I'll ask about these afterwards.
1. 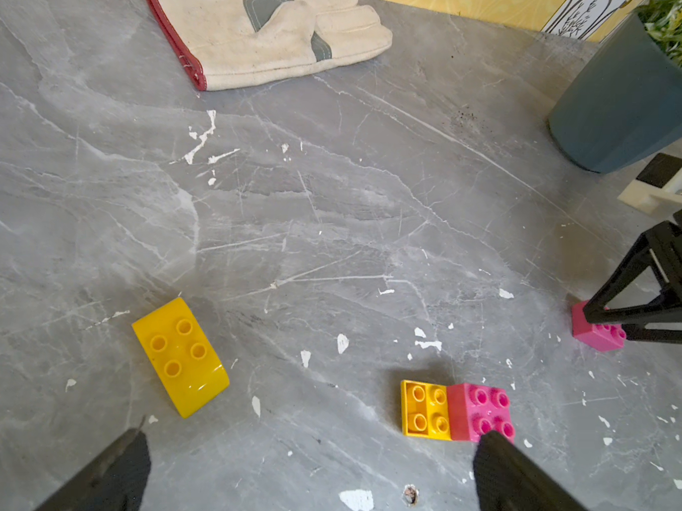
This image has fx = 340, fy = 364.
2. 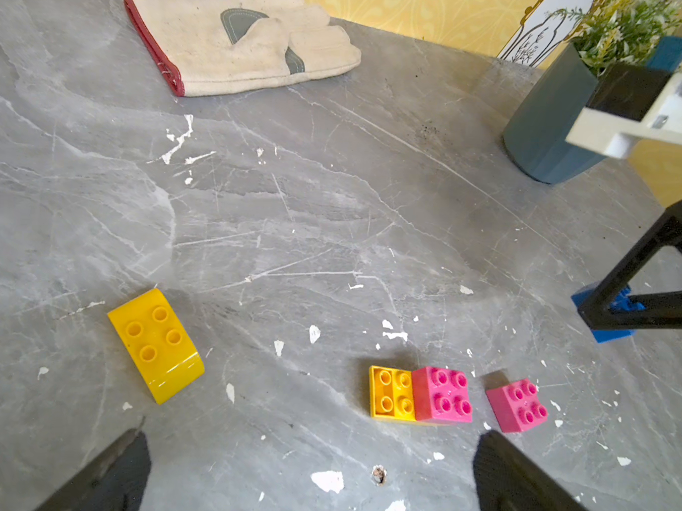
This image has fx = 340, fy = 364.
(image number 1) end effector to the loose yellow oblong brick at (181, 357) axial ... 8.9 cm
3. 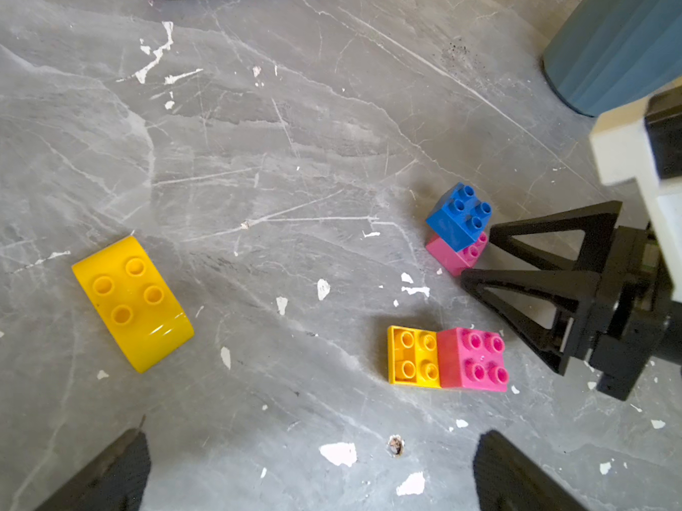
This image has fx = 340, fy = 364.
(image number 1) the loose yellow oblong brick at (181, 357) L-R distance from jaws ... left: 7.3 cm
